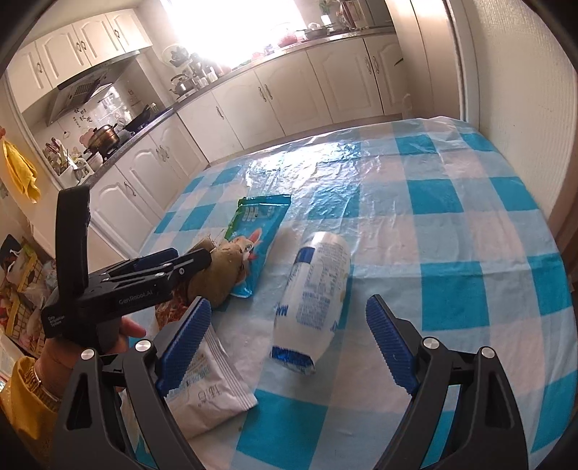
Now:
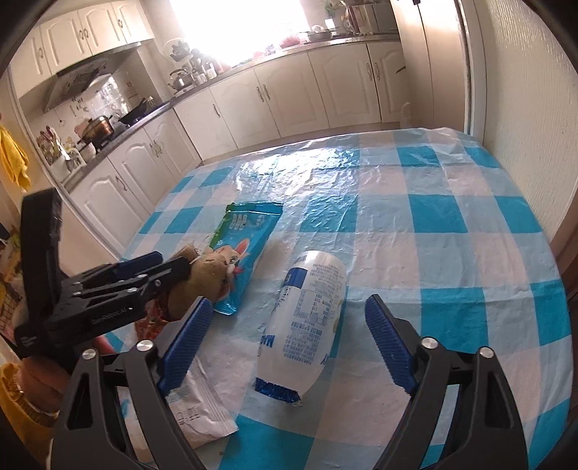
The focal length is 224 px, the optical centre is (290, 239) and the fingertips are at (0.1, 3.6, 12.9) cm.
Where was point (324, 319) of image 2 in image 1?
[332, 289]
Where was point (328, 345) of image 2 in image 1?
[336, 313]
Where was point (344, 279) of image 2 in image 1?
[348, 255]
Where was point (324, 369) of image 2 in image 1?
[334, 338]
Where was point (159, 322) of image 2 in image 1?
[180, 308]
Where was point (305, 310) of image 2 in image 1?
[314, 281]
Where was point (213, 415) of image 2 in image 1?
[234, 391]
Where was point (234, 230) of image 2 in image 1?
[247, 222]
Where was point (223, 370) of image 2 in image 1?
[241, 348]
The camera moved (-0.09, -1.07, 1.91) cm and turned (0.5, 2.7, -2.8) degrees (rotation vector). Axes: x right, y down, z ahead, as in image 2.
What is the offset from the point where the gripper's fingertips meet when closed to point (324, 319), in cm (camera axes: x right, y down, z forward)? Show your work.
Match in image 1: (332, 289)
Lens distortion: small
With the camera's turn undone = (332, 289) rotated by (-0.5, -2.7, 2.8) degrees = (319, 292)
Parallax in y = 292 - 319 = -27 px
Pixels from centre = 292 - 239 = 53 px
Depth = (focal length · move down - pixels from centre · move ahead) / parallax = (224 · (-1.07) - 53 · 1.91) / (-27) = (-239.68 - 101.23) / (-27) = -340.91 / (-27) = 12.6 cm
Right of the camera ≈ 2.0 cm
Down from the camera ≈ 4.7 cm
Offset = (right, down, depth) - fingertips = (2.0, 4.7, 12.6) - (0.1, 3.6, 12.9) = (1.9, 1.1, -0.3) cm
Would the fingertips close on that exact spot? yes
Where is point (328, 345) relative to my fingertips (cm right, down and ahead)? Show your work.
Match in image 1: (336, 313)
Lens distortion: too large to triangulate
Estimated depth ≈ 11.5 cm
Right of the camera ≈ 2.1 cm
Down from the camera ≈ 5.9 cm
Offset = (right, down, depth) - fingertips = (2.1, 5.9, 11.5) - (0.1, 3.6, 12.9) = (2.0, 2.3, -1.4) cm
Would the fingertips close on that exact spot? no
